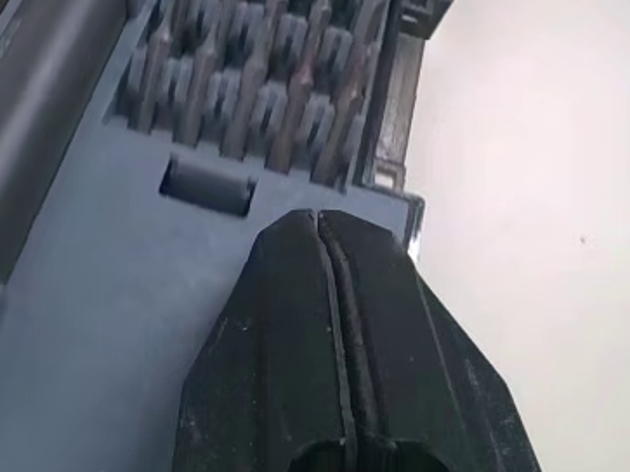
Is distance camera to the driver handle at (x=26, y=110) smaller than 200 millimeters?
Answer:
Yep
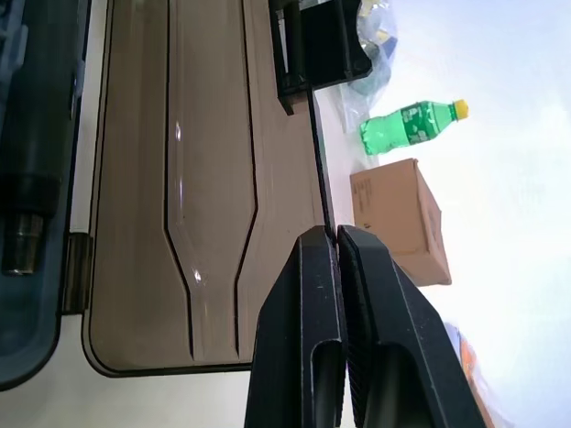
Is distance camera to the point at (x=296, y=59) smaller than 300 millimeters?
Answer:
Yep
